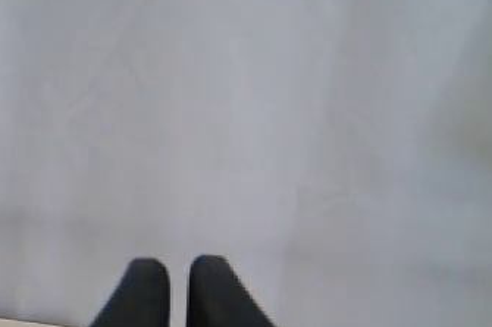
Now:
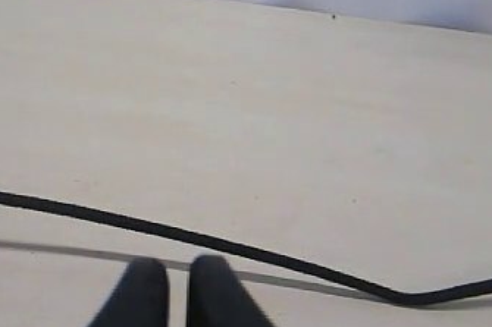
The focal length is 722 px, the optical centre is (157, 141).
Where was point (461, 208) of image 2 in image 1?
out of view
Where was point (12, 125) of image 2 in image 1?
out of view
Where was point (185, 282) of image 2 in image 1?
on the gripper
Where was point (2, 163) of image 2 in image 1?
out of view
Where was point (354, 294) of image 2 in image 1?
out of view
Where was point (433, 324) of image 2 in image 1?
out of view
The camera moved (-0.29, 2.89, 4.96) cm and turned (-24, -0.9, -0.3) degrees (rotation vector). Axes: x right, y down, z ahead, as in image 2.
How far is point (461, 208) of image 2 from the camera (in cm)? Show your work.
Match in image 1: out of view, so can't triangulate
Estimated depth ≈ 46.7 cm
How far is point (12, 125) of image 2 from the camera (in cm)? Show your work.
Match in image 1: out of view, so can't triangulate
Estimated depth ≈ 48.6 cm
